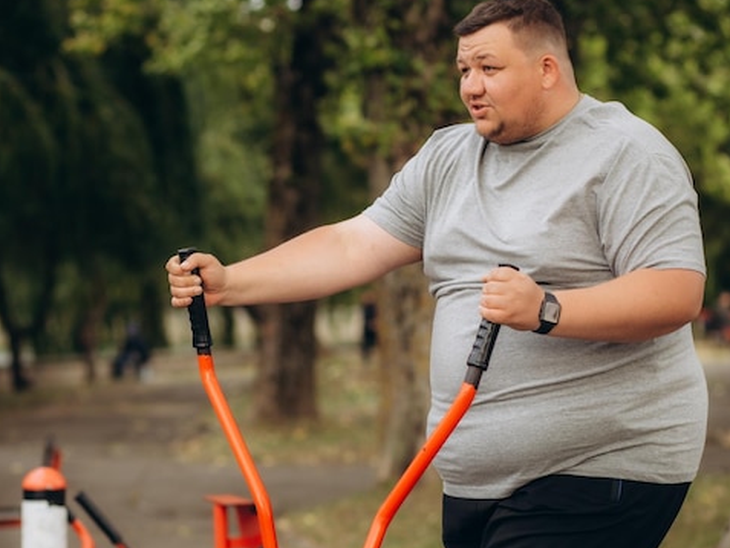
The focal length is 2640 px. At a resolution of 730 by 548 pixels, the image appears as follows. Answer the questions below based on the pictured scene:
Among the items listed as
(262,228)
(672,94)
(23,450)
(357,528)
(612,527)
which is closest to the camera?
(612,527)

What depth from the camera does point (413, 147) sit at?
16.3 meters

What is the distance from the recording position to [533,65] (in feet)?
17.6

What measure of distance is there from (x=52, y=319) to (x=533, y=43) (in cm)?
4835

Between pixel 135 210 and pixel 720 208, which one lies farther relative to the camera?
pixel 720 208

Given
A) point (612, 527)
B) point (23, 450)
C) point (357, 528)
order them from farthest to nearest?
1. point (23, 450)
2. point (357, 528)
3. point (612, 527)

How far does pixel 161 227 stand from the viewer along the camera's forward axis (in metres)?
34.0

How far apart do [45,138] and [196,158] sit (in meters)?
7.58

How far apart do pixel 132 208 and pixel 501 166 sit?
27.7 metres

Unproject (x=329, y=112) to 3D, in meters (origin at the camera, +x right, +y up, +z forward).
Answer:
(-0.33, 1.50, 24.58)

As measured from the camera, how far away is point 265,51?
2718 cm

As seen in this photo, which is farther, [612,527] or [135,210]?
[135,210]

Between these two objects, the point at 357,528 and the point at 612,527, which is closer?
the point at 612,527

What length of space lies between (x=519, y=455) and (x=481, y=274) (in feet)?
1.30

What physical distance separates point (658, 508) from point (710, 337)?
230 ft

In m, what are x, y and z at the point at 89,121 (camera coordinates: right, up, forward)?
(-3.21, 1.77, 30.76)

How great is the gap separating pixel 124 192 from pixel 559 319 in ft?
91.7

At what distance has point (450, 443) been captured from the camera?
5497 millimetres

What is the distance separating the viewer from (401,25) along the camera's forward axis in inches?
649

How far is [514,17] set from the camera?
17.5 feet

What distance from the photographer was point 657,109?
40.8 meters

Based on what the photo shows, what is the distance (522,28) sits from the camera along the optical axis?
5344 mm

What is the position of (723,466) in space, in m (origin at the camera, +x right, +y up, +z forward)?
(2.92, -1.56, 21.53)
